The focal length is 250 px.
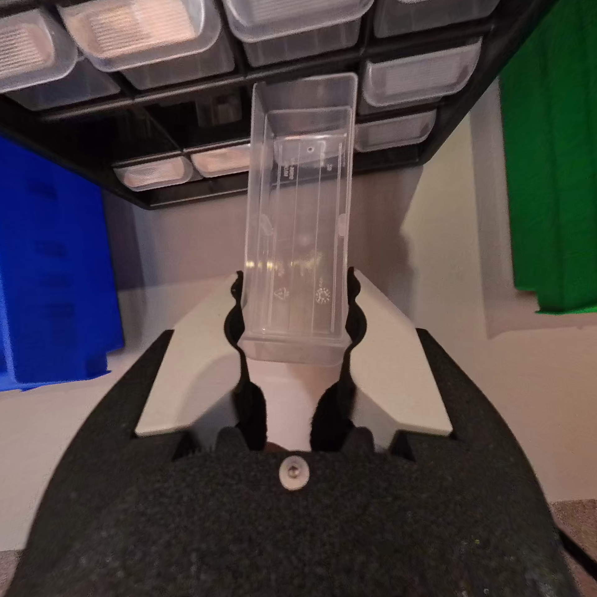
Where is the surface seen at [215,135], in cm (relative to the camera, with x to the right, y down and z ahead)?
(-5.8, -11.3, 17.4)

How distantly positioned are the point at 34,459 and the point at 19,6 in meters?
0.364

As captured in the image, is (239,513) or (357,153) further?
(357,153)

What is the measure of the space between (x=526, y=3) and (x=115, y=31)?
0.160m

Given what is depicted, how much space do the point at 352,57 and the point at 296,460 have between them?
0.169 metres

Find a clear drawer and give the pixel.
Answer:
[298, 226]

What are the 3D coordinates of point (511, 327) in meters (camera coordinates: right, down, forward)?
(0.188, 0.026, 0.221)

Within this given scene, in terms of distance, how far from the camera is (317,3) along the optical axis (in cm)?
9.0

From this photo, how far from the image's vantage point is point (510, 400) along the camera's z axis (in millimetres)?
222

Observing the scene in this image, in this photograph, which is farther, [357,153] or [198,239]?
[198,239]

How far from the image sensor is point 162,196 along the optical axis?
22.7 cm

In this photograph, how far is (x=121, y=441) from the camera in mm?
58

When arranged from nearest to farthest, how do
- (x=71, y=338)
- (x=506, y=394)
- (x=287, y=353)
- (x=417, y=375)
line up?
(x=417, y=375) < (x=287, y=353) < (x=71, y=338) < (x=506, y=394)

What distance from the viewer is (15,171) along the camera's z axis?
169 millimetres

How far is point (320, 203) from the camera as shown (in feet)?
0.498

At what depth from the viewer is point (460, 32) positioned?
0.383 ft

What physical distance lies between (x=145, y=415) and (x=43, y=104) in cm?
17.4

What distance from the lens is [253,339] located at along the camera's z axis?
12.7 cm
